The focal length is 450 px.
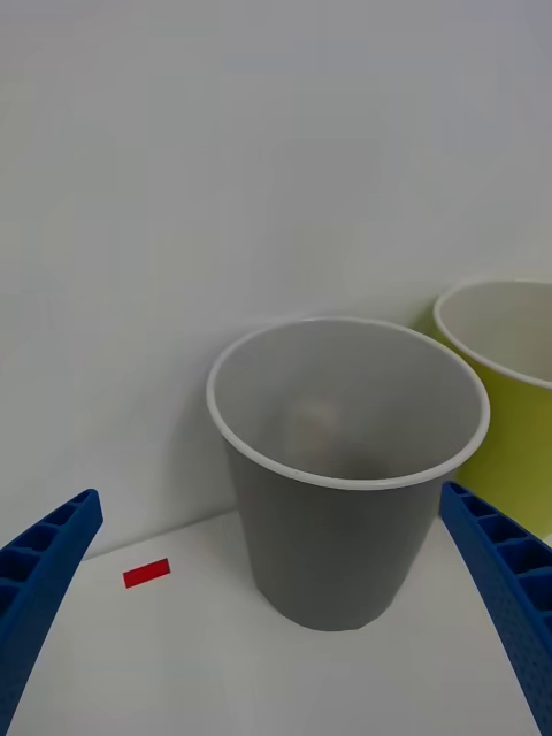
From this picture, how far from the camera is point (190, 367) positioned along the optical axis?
0.407 metres

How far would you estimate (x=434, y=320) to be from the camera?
0.431 m

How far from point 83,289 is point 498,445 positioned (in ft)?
1.221

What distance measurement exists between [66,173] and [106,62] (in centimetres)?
7.2

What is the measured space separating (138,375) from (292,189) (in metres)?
0.202

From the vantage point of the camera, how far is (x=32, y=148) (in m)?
0.283

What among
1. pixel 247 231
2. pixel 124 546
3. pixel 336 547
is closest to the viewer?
pixel 336 547

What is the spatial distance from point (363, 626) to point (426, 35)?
0.504 meters

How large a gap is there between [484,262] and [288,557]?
36.3cm

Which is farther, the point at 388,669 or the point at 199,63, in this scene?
the point at 388,669

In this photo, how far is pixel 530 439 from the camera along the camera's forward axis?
0.380 metres

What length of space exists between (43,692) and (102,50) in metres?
0.484

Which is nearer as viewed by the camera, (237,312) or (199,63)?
(199,63)

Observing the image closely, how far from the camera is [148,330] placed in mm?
373

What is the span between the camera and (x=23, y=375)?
1.143 ft

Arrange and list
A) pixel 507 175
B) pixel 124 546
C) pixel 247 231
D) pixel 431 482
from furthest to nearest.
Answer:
pixel 124 546 → pixel 507 175 → pixel 247 231 → pixel 431 482

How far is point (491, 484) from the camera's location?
0.436m

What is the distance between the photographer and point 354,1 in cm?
31.8

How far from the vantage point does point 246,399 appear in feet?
1.346

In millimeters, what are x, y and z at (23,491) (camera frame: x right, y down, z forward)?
(-224, 108, 401)

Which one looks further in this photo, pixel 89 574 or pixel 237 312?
pixel 89 574

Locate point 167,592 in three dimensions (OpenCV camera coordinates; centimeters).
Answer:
(-10.6, 22.1, 44.6)

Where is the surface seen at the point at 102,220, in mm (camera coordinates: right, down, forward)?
(-121, -106, 319)
